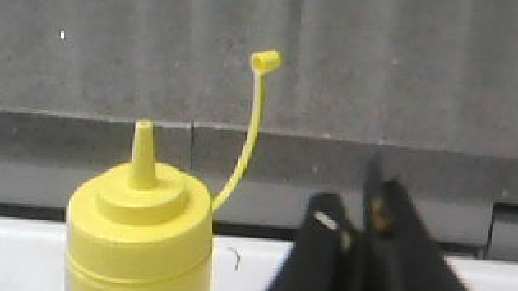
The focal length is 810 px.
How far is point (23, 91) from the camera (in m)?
0.60
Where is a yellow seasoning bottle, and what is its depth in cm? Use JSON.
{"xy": [140, 217], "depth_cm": 33.6}
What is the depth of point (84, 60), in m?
0.67
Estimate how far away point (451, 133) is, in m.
0.60
